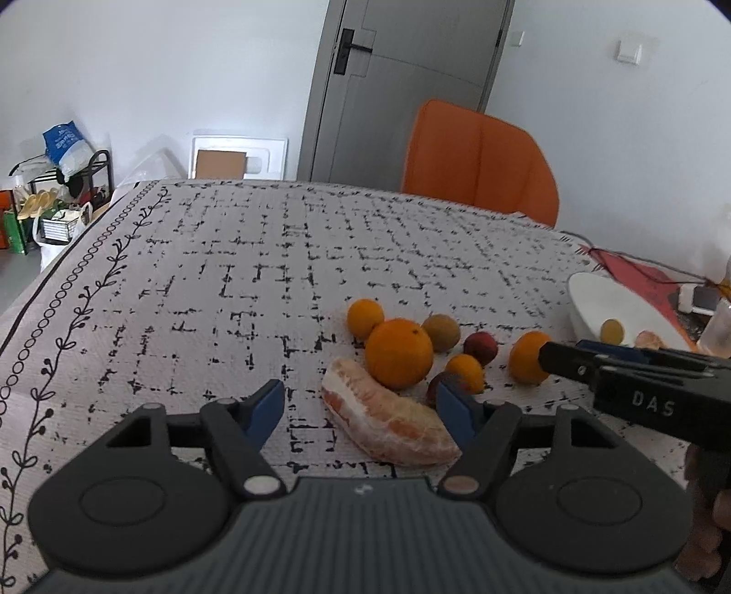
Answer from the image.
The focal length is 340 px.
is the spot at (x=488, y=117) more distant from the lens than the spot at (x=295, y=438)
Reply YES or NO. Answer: YES
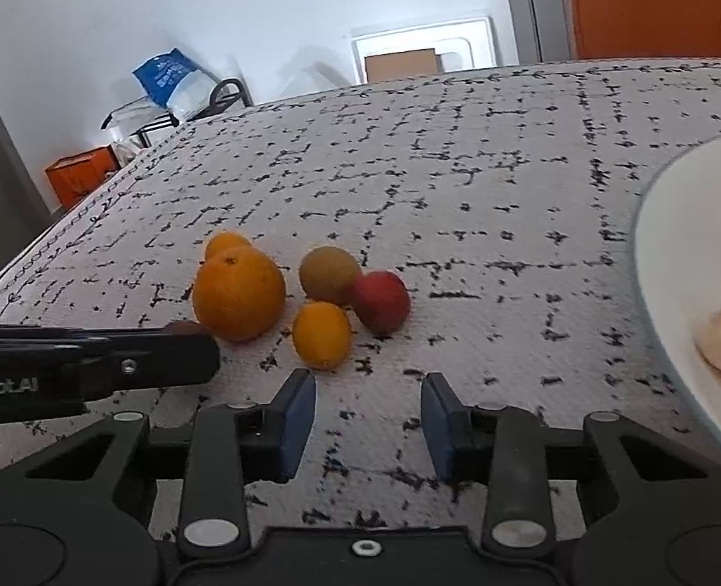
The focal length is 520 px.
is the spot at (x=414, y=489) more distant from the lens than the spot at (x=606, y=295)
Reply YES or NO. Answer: NO
